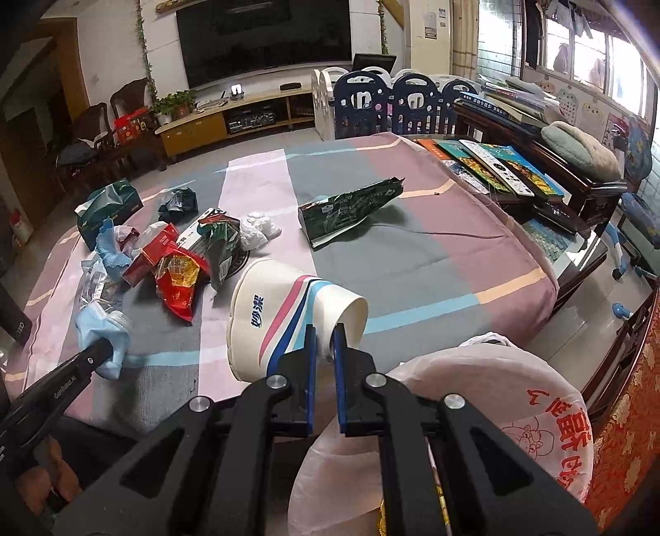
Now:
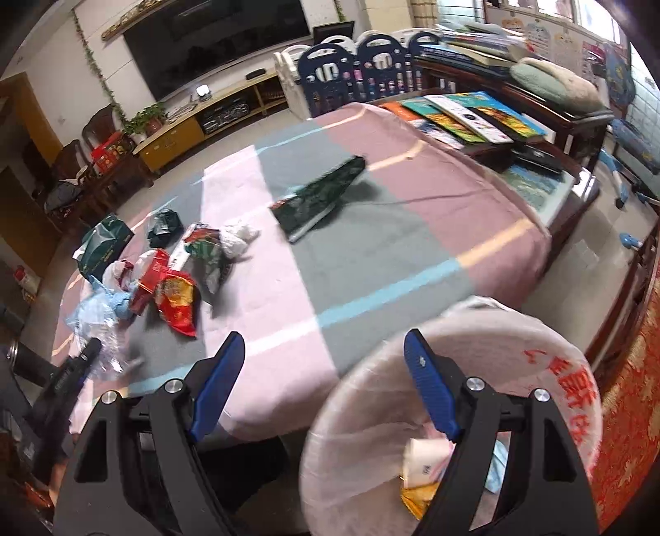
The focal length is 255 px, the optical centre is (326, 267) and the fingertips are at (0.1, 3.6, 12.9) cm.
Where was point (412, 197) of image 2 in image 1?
[438, 230]
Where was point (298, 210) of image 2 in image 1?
[327, 218]
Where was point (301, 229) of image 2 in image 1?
[326, 237]
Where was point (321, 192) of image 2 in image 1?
[354, 205]
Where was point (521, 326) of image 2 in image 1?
[530, 365]
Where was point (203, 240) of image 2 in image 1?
[224, 223]
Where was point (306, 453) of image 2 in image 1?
[302, 470]
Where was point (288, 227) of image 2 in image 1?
[313, 233]
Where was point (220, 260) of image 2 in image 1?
[235, 249]
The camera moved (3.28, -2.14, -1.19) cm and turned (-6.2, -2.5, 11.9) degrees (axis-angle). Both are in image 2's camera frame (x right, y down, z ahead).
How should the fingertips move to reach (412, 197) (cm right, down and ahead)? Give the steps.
In image 1: (438, 230)
Lens distortion: too large to triangulate
Depth ≈ 30.8 cm
Right of the camera ≈ 11.1 cm
Down from the camera ≈ -9.1 cm
From the fingertips = (right, down, depth) - fingertips = (11.1, -9.1, 30.8) - (0.1, 3.6, 12.9) = (11.0, -12.7, 17.9) cm
Between the fingers? no
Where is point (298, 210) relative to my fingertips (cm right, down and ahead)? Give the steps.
In image 1: (327, 218)
Lens distortion: small
With the camera's turn undone = (327, 218) rotated by (6.2, 2.5, -11.9) degrees = (325, 189)
Shift in x = 325 - 298 = 27 px
Pixels from centre = 325 - 326 = -1 px
Depth = (focal length * move right - pixels from centre * move ahead) / shift = (255 * 3.28 - (-1) * (-1.19)) / 27 = (836.4 - 1.19) / 27 = 835.21 / 27 = 30.9 cm
Right of the camera = (x - centre x) * depth / focal length = (298 - 326) * 30.9 / 255 = -3.4 cm
Down from the camera = (y - centre y) * depth / focal length = (210 - 267) * 30.9 / 255 = -6.9 cm
From the fingertips = (right, down, depth) - fingertips = (-3.4, -6.9, 30.9) - (0.1, 3.6, 12.9) = (-3.5, -10.5, 18.0) cm
Between the fingers? no
